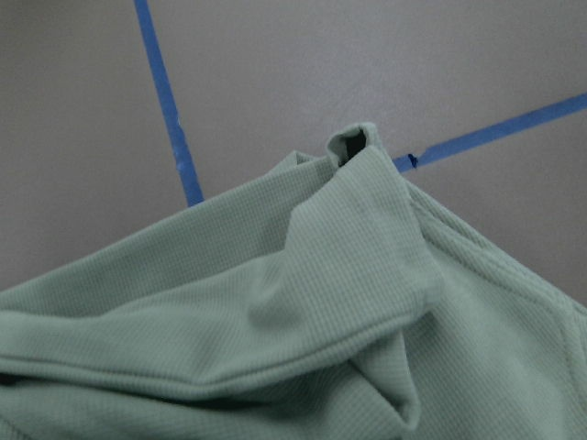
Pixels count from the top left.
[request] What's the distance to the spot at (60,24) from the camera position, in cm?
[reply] approximately 33.9 cm
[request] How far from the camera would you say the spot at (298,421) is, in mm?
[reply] approximately 177 mm
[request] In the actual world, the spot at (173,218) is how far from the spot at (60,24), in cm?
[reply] approximately 22.9 cm
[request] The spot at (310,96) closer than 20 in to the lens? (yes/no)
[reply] yes
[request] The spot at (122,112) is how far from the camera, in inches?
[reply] approximately 11.4 in
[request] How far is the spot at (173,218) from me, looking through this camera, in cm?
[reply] approximately 22.6 cm
